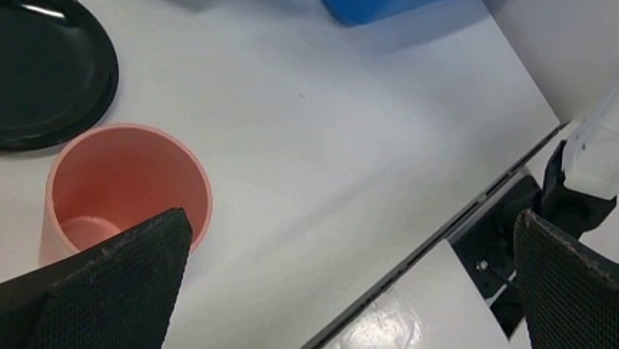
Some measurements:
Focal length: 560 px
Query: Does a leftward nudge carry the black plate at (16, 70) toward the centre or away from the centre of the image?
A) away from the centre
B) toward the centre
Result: A
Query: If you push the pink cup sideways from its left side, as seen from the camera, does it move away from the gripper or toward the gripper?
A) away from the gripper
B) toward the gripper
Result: B
